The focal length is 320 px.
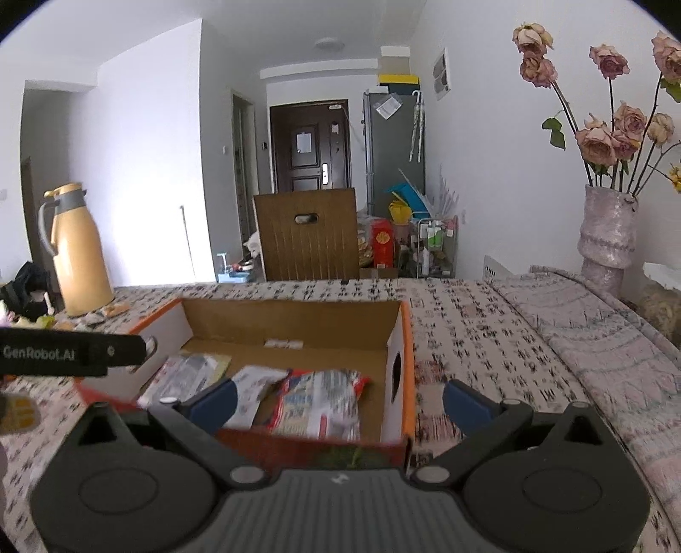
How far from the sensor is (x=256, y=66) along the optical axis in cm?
336.9

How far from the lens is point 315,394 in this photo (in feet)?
0.91

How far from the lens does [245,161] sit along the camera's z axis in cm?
364.0

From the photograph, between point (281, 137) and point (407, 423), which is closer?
point (407, 423)

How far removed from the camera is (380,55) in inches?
123.30

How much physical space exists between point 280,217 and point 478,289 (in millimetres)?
806

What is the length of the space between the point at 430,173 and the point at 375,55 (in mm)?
2305

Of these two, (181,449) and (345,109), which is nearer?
(181,449)

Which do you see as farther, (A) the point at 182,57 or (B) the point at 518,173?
(A) the point at 182,57

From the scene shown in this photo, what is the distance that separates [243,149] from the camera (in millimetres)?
3561

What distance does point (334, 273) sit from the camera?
1.24 metres

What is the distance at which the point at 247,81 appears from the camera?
10.423 feet

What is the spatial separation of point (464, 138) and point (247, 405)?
1896 millimetres

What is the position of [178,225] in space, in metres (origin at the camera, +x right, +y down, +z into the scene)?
(-1.517, -0.762, 2.599)

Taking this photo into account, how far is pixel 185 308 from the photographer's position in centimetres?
43.8

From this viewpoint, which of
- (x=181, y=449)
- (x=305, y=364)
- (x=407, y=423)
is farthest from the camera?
(x=305, y=364)

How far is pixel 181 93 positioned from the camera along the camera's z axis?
2090 millimetres

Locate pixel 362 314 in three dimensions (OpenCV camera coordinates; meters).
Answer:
(0.027, 0.009, 0.397)

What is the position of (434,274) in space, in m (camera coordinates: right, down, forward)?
(0.621, -0.224, 2.051)

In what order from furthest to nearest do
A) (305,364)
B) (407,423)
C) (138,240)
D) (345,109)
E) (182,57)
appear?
(345,109)
(138,240)
(182,57)
(305,364)
(407,423)

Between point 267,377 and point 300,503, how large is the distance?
1.012 ft

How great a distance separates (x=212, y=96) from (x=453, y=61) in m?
2.21

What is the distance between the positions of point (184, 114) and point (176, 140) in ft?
0.84
